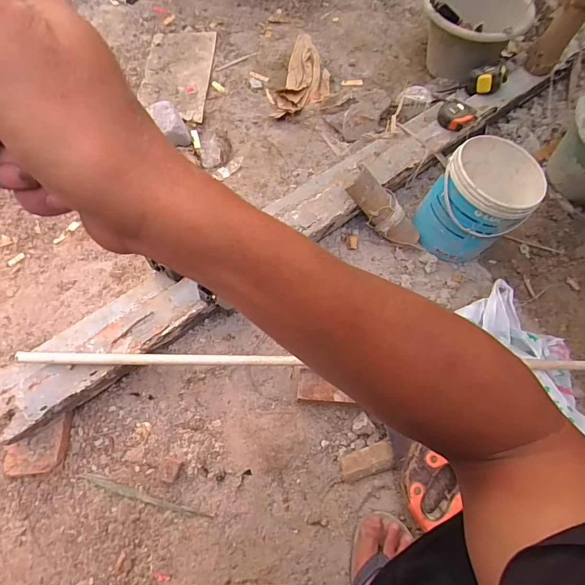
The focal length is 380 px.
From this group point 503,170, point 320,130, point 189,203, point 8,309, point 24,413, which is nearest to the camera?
point 189,203

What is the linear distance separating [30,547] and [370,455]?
52.9cm

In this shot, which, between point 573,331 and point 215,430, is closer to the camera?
point 215,430

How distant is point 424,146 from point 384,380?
78.6 centimetres

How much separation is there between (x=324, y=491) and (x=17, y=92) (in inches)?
25.38

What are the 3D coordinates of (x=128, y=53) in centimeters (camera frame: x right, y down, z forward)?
(-45.6, -66.4, 107.1)

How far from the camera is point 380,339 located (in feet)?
0.641

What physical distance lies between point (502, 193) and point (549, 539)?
2.643 ft

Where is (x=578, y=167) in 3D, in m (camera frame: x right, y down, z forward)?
(0.642, -0.281, 0.865)

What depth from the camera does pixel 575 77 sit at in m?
1.096

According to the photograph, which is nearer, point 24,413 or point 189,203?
point 189,203

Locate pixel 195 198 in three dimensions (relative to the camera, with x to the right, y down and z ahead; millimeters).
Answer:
(-39, -37, 153)

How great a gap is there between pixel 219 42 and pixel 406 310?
3.816ft

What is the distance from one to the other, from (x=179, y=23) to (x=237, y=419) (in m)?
1.129

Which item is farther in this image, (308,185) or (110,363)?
(308,185)

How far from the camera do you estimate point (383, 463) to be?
0.619 m

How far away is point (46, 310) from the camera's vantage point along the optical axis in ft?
2.330

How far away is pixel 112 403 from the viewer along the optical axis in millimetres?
655

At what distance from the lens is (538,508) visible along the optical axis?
189 millimetres

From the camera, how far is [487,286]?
80.7 centimetres

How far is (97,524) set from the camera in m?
0.587

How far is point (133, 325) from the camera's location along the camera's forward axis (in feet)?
2.074

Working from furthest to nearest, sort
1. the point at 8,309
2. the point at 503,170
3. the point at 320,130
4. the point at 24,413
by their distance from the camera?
the point at 320,130, the point at 503,170, the point at 8,309, the point at 24,413
